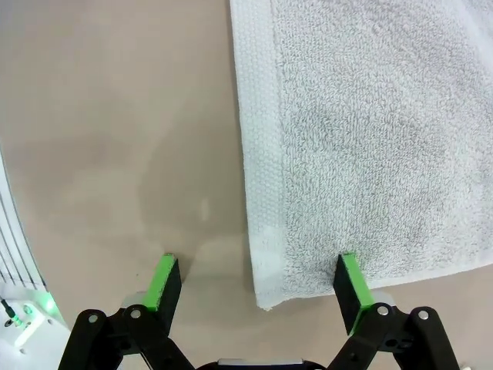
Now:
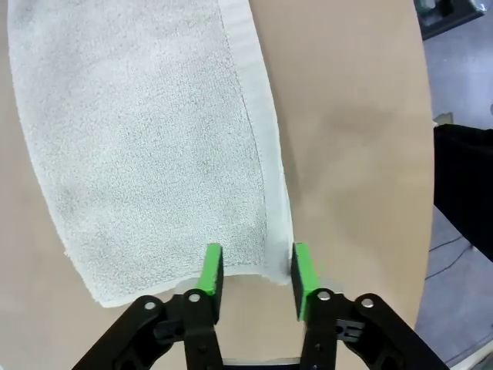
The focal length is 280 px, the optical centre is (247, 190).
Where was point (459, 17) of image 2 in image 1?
out of view
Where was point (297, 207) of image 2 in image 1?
out of view
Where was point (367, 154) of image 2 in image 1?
out of view
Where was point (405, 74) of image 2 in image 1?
out of view
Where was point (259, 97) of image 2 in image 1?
out of view
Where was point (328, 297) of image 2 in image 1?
on the gripper
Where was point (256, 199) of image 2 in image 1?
out of view
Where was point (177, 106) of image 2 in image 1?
out of view
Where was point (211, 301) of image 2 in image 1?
on the gripper
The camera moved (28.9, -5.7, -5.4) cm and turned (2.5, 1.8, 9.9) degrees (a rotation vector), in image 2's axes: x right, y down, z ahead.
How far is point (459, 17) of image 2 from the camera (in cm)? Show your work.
Same point in image 1: out of view, so can't triangulate
Estimated depth ≈ 62.9 cm
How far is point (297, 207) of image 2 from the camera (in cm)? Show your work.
Same point in image 1: out of view, so can't triangulate
Estimated depth ≈ 19.1 cm
